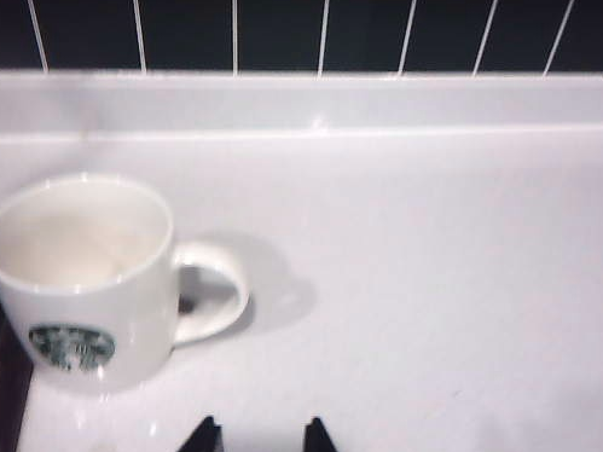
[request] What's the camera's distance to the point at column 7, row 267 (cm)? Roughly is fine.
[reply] about 27cm
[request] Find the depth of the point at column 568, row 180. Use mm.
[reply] about 499mm
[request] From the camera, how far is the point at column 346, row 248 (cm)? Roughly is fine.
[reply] about 41cm
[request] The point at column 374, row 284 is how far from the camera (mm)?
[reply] about 379mm
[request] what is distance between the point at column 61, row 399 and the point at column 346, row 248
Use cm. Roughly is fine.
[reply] about 21cm
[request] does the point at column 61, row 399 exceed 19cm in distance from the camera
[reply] yes
